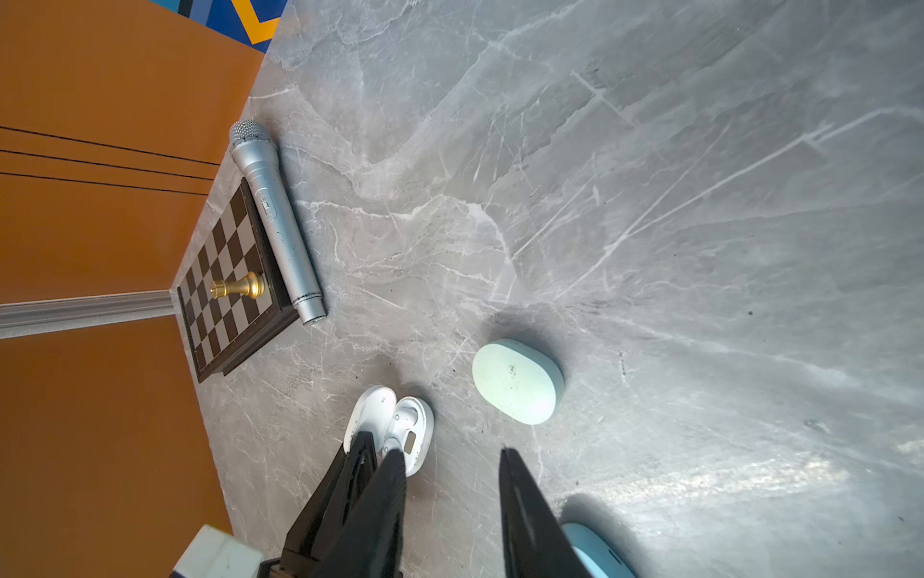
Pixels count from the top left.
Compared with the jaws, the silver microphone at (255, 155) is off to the left.
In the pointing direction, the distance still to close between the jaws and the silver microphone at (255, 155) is 32.3 cm.
